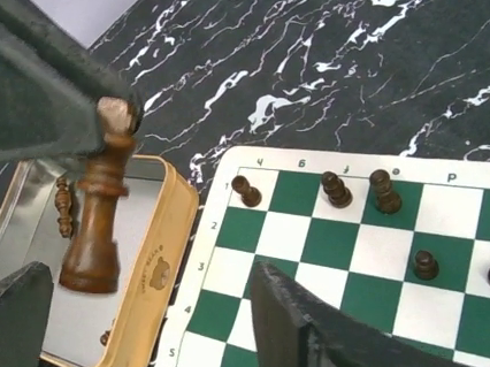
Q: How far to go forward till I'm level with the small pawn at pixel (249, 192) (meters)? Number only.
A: 0.192
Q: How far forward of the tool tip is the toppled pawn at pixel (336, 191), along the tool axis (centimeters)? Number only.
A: 15.9
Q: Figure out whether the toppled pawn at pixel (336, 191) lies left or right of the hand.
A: right
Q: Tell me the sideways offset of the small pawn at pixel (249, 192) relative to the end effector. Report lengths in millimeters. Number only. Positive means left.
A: -72
